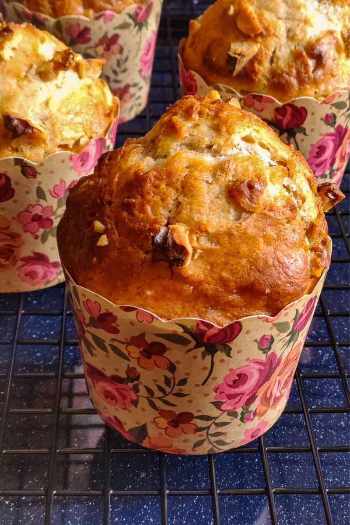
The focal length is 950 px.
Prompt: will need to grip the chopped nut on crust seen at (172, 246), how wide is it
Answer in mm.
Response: 11 mm

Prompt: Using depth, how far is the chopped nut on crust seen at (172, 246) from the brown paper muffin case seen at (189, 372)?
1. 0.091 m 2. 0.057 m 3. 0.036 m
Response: 3

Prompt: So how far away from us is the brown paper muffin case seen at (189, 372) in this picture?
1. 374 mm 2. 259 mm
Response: 2

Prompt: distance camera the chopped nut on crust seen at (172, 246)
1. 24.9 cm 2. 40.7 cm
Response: 1

